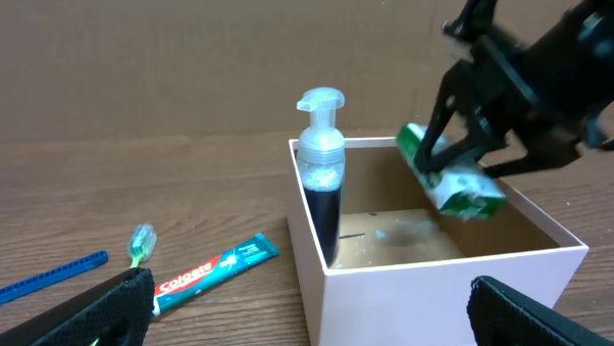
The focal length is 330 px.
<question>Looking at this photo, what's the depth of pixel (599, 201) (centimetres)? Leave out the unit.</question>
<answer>44.7</answer>
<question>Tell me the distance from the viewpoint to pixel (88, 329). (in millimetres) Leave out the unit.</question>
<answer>70</answer>
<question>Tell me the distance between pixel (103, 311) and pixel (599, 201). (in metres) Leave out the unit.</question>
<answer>0.583</answer>
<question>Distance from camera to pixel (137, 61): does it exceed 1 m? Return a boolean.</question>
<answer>false</answer>
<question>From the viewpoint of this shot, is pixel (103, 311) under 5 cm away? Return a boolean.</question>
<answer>false</answer>
